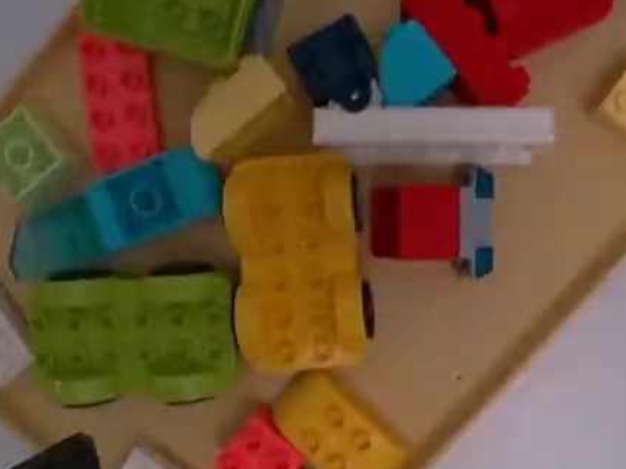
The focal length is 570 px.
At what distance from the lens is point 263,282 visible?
0.258 m

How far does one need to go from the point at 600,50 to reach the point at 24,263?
0.930 feet

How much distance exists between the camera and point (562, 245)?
25.8 centimetres

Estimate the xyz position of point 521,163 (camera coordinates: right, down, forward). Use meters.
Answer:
(0.097, -0.033, 0.259)

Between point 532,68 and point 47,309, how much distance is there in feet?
0.810

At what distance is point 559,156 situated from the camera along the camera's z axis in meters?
0.258

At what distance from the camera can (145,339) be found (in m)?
0.268

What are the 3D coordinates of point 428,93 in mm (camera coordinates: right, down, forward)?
(48, -59, 236)

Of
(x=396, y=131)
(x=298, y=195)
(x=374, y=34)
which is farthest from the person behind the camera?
(x=374, y=34)

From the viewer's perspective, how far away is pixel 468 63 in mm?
234

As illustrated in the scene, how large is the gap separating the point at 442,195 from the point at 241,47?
10.7 cm

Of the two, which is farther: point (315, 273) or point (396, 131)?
point (315, 273)

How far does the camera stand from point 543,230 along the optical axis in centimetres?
26.0

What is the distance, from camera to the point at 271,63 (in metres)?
0.279

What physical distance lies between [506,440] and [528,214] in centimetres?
11.0

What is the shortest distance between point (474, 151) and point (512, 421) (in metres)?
0.131

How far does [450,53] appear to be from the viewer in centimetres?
23.5

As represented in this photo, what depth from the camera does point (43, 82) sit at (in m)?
0.294

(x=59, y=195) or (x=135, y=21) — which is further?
(x=59, y=195)

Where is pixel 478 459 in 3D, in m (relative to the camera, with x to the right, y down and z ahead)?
(0.081, 0.110, 0.268)

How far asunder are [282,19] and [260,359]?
0.523 feet

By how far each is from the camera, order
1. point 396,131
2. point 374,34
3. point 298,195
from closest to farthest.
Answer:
point 396,131, point 298,195, point 374,34

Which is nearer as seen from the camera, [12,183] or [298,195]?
[298,195]
